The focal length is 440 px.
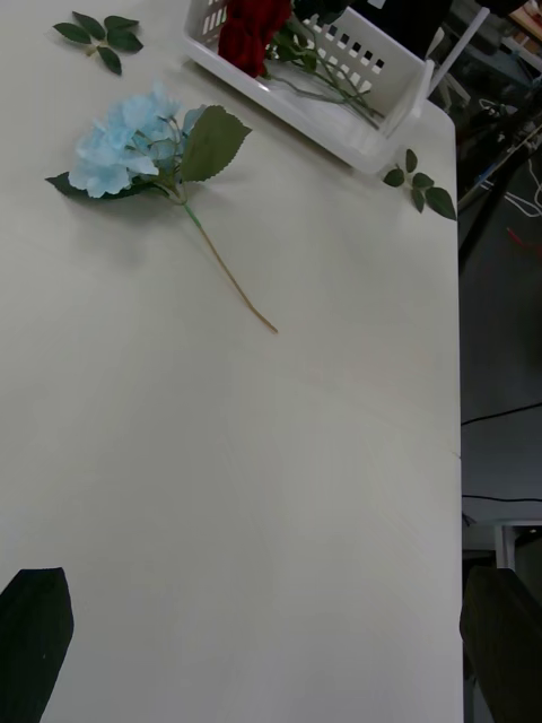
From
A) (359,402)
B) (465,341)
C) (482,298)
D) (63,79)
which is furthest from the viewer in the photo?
(482,298)

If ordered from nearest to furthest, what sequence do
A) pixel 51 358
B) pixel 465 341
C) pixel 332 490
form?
pixel 51 358, pixel 332 490, pixel 465 341

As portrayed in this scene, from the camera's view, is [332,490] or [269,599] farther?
[332,490]

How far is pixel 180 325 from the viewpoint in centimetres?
42.4

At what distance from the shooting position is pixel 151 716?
274 mm

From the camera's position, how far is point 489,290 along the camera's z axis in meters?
2.203

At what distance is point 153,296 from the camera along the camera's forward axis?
0.427m

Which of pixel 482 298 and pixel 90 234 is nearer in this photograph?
pixel 90 234

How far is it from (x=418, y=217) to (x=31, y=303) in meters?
0.597

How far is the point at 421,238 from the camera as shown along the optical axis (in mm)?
692

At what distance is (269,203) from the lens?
0.574 m

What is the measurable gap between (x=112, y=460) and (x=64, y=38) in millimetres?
565

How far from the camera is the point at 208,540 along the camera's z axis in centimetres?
33.9

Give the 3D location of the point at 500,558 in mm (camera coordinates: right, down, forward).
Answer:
(348, 295, 657)

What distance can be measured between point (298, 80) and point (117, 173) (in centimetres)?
50.4

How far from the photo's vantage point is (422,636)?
374mm

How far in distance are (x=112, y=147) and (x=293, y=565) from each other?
1.327 feet

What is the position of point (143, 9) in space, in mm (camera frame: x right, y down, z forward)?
(-195, -553, 686)

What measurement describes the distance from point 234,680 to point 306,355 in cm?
29.1

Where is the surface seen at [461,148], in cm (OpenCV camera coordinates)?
(44.9, -49.8, 102.3)

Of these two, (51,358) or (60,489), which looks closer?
(60,489)

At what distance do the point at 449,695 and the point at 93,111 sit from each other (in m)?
0.695

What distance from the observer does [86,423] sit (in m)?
0.345
